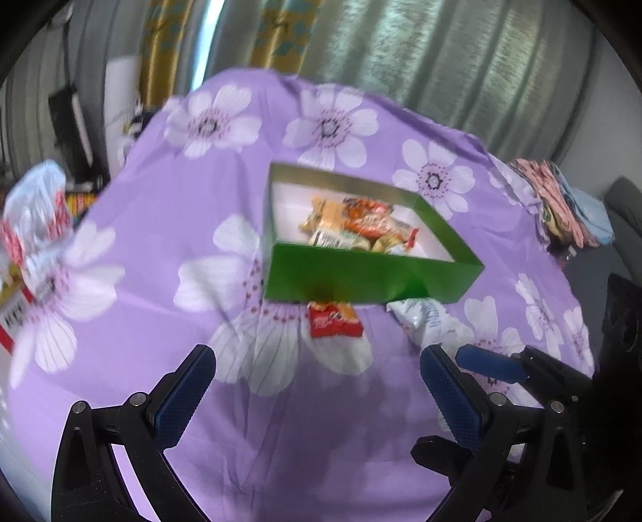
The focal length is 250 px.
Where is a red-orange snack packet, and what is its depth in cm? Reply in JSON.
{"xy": [335, 319], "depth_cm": 23.4}
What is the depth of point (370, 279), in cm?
23.8
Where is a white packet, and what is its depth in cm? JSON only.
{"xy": [427, 317], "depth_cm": 23.0}
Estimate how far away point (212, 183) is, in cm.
35.5
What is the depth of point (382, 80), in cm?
73.7
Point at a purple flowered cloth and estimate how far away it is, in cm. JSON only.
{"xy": [161, 341], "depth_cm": 18.2}
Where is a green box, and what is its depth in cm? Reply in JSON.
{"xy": [361, 281], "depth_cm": 23.8}
